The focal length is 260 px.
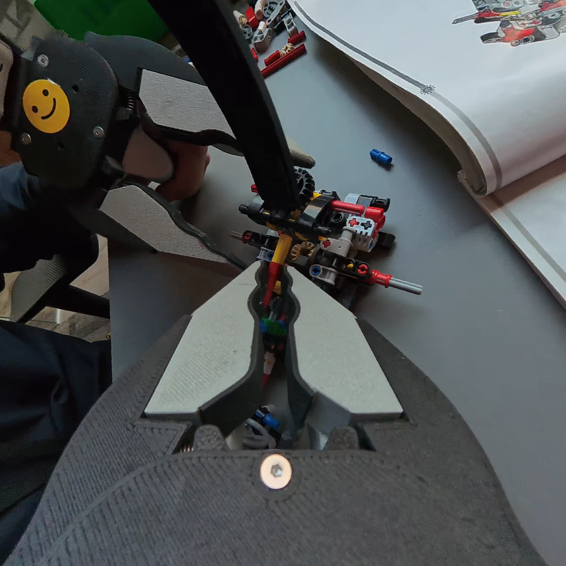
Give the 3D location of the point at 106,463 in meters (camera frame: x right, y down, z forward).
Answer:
(-0.037, 0.038, 0.051)

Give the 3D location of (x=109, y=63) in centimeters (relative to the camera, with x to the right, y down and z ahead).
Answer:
(-9.2, -11.4, 13.9)

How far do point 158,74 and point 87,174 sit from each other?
0.214 feet

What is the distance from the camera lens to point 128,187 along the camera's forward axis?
150 millimetres

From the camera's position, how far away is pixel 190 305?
0.721 feet

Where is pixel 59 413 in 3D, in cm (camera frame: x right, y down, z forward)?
(-23.8, 13.9, 26.2)

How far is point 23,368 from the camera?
26.0cm

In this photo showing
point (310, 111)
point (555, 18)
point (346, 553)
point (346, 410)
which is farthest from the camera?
point (310, 111)

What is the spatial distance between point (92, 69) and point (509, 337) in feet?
0.797

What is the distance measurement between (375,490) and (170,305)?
22.0cm

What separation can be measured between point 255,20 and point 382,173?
9.29 inches

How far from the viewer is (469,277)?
0.442ft

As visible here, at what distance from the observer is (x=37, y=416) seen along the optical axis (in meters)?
0.249

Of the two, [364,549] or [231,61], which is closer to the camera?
[364,549]

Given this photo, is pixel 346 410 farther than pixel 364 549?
Yes

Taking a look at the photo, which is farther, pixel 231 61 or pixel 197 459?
pixel 231 61

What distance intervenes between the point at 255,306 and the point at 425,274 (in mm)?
97

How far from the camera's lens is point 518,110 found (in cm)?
11.9

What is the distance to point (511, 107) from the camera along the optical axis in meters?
0.120

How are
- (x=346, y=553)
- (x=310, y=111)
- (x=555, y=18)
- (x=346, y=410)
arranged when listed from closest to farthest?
(x=346, y=553)
(x=346, y=410)
(x=555, y=18)
(x=310, y=111)

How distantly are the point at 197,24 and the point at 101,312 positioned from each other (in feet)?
1.768

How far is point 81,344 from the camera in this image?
1.114 feet

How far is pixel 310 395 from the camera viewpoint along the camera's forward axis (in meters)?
0.068
